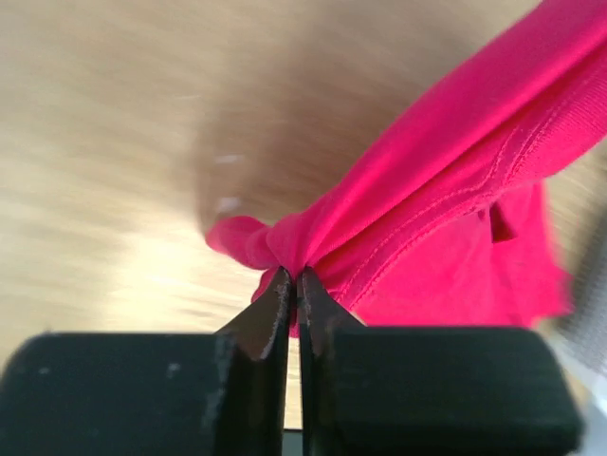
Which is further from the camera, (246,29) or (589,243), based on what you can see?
(589,243)

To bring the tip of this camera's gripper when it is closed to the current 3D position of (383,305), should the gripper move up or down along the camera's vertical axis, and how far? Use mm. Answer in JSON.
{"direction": "down", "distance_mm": 60}

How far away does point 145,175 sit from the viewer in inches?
12.55

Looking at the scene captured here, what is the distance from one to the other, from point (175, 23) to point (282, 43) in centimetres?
9.4

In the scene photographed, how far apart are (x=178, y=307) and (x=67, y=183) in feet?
0.467

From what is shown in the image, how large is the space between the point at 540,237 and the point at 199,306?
0.419 m

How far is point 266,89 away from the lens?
13.63 inches

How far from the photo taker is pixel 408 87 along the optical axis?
0.407 meters

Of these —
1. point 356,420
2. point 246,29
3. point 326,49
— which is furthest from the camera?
point 326,49

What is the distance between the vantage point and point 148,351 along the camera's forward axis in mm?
33

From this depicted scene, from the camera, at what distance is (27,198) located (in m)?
0.288

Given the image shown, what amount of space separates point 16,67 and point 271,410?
0.330 meters

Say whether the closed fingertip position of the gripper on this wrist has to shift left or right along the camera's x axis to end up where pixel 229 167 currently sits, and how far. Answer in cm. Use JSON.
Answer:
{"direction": "left", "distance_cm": 6.7}

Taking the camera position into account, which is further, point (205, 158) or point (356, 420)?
point (205, 158)

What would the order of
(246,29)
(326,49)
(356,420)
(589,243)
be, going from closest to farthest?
1. (356,420)
2. (246,29)
3. (326,49)
4. (589,243)

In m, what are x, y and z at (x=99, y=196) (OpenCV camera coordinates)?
(-0.171, -0.028, 0.308)

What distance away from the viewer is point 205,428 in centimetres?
3.1

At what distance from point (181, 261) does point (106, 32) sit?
0.645ft

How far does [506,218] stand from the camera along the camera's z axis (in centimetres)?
42.4

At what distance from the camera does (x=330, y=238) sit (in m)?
0.156

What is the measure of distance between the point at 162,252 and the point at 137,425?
32.8 centimetres

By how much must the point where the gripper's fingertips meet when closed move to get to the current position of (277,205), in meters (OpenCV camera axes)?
(-0.024, -0.042, 0.223)

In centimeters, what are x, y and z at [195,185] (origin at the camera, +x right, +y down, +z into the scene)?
(-9.8, -4.0, 33.7)

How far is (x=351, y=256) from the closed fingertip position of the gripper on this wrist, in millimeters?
30

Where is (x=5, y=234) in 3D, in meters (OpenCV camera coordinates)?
(-0.233, 0.003, 0.287)

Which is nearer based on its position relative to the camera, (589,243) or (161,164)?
(161,164)

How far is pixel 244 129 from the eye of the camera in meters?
0.345
